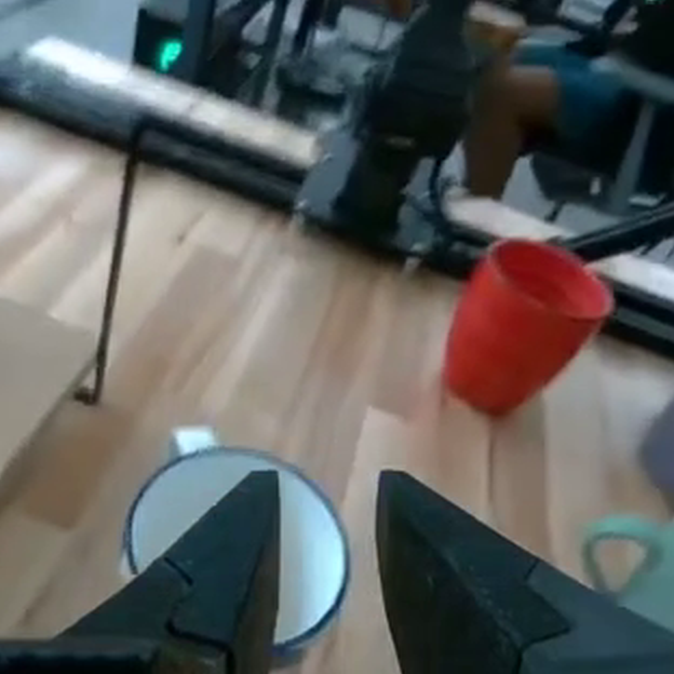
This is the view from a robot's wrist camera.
the orange mug width: 8cm
which farther the orange mug or the handle seen at [629, 528]: the orange mug
the orange mug major axis length: 12cm
straight-line distance the orange mug seen at [534, 309] to the handle seen at [629, 528]: 15cm
